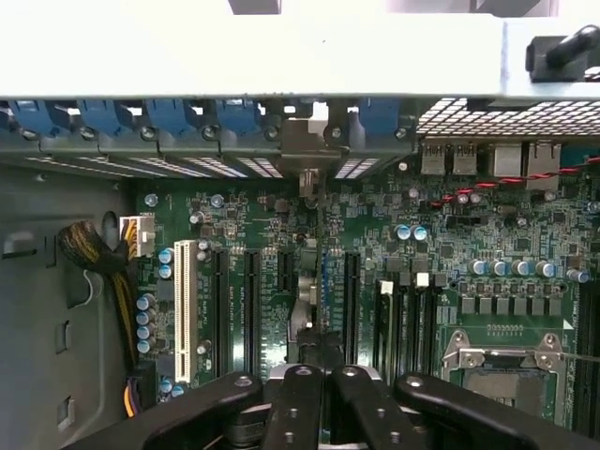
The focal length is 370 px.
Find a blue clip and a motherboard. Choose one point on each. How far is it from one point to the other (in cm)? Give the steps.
Blue clip: pixel (107, 116), depth ≈ 10.9 cm
Motherboard: pixel (455, 288), depth ≈ 22.5 cm
Difference in the image plane ≈ 16.7 cm
Depth difference = 22.5 - 10.9 = 11.6 cm
Total distance = sqrt(difference in the image plane^2 + depth difference^2) = sqrt(16.7^2 + 11.6^2) = 20.3 cm
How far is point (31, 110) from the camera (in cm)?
10.7
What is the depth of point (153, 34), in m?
0.08
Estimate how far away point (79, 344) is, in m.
0.19
